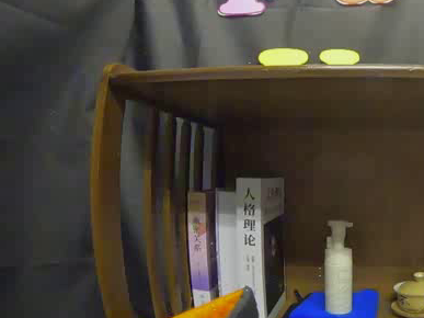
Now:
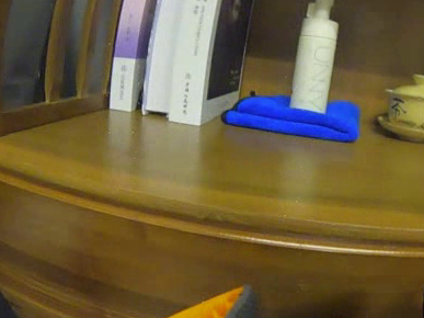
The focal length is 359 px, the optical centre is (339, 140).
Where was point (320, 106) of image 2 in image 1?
[347, 308]
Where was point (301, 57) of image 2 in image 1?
[328, 278]
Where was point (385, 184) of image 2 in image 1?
out of view
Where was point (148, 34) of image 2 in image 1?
[215, 273]
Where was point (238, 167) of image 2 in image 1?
out of view
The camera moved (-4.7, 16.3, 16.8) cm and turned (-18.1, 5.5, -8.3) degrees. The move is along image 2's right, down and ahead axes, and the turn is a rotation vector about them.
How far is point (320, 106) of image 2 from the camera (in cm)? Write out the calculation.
Match in image 1: (347, 308)
Lens distortion: too large to triangulate
Depth ≈ 40.1 cm
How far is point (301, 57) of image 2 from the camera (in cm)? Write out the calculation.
Match in image 1: (328, 278)
Lens distortion: too large to triangulate
Depth ≈ 38.6 cm
